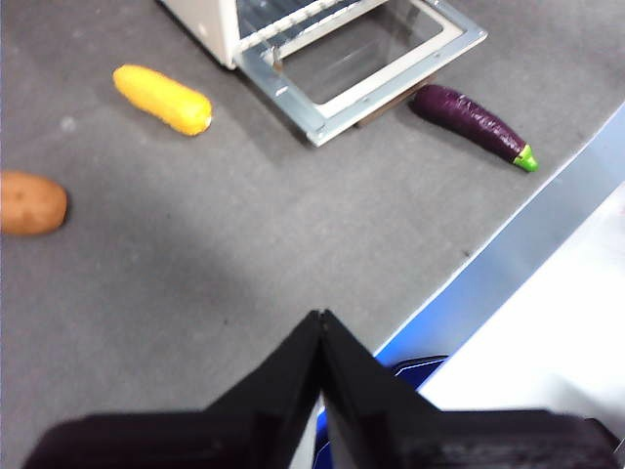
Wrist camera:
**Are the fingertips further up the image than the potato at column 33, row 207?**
no

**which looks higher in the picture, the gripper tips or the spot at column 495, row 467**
the gripper tips

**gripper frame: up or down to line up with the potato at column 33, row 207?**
down

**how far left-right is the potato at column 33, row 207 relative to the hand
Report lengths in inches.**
10.6 to the left

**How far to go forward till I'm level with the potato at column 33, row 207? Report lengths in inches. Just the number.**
11.6

